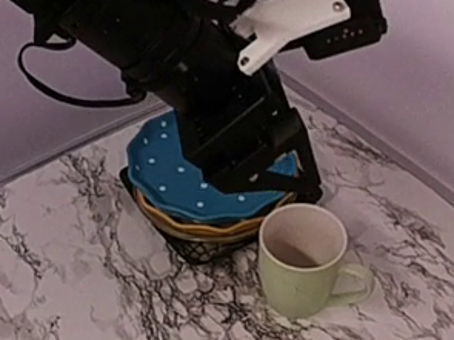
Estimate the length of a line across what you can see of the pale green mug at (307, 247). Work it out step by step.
Actual size ≈ 10.9 cm
Endpoints: (295, 204), (324, 308)
Size in the image = √((324 − 295)² + (308 − 204)²) = 108 px
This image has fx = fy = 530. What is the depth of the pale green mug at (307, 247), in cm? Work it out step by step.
Depth = focal length × actual size / size in the image = 530 × 10.9 / 108 = 53.5 cm
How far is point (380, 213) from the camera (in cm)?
63.3
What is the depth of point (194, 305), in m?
0.559
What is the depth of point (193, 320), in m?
0.546
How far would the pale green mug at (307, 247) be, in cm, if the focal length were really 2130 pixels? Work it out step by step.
Depth = focal length × actual size / size in the image = 2130 × 10.9 / 108 = 215.0 cm
